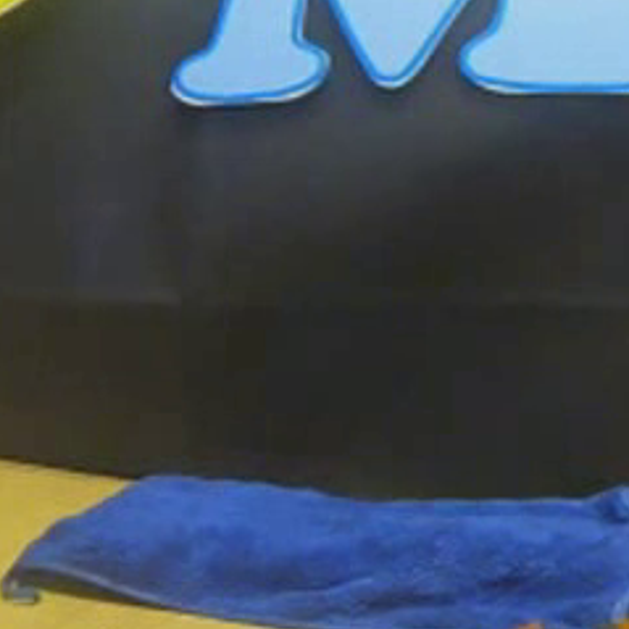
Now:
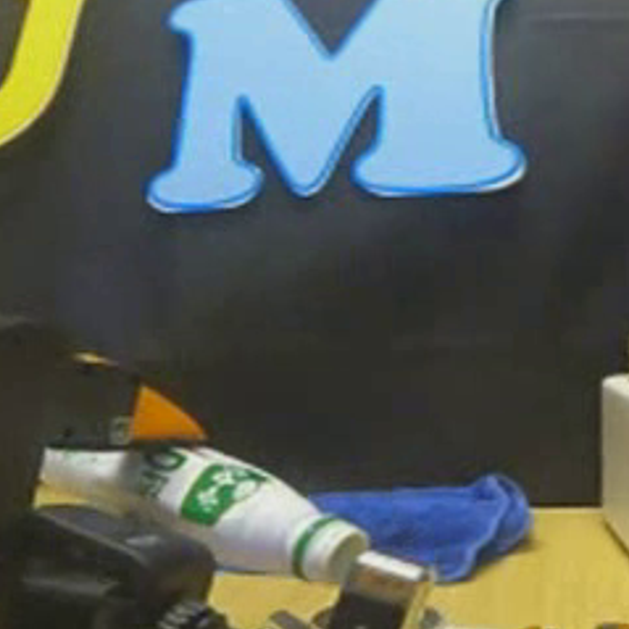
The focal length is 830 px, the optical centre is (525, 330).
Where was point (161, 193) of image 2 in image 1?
[190, 81]
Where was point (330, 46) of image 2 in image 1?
out of view
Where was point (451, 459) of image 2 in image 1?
[554, 459]
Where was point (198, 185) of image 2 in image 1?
[241, 71]
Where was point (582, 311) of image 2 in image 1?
out of view
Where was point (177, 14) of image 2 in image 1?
out of view
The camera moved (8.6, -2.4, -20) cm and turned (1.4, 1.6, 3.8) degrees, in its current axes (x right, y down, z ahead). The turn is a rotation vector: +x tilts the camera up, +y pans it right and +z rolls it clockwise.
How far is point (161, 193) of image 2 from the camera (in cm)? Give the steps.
In image 1: (190, 81)
Lens distortion: too large to triangulate
Depth ≈ 75.5 cm
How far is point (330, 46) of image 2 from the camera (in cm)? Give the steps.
In image 1: out of view, so can't triangulate
Depth ≈ 76.1 cm
